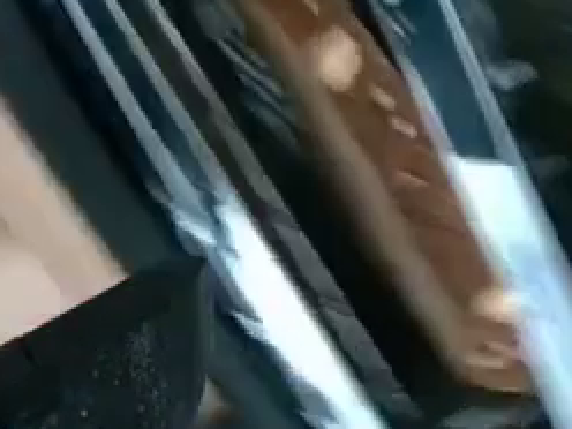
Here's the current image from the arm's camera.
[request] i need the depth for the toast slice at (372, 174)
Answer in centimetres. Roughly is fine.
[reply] Approx. 14 cm.
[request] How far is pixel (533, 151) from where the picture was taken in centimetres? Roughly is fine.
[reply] Approx. 14 cm.
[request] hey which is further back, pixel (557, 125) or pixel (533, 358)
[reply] Pixel (533, 358).
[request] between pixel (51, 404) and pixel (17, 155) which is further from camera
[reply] Pixel (17, 155).
